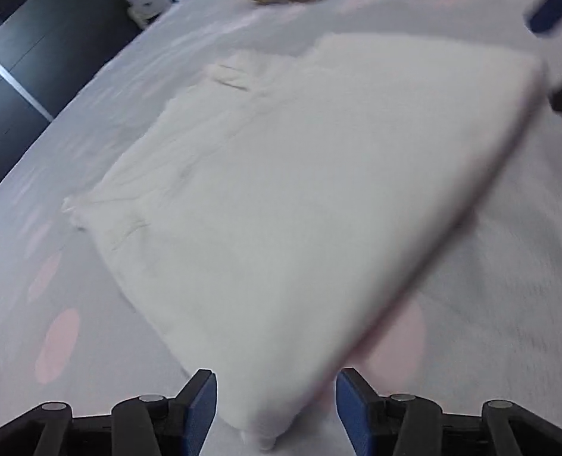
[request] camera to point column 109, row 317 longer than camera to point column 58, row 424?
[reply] Yes.
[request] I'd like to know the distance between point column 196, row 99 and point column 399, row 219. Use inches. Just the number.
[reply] 16.3
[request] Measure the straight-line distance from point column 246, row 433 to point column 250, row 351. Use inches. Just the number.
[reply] 1.5
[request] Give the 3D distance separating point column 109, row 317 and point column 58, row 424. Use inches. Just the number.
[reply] 10.4
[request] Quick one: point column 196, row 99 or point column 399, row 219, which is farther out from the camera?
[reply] point column 196, row 99
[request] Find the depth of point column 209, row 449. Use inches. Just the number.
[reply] 7.7
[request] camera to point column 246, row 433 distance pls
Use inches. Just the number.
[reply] 6.9
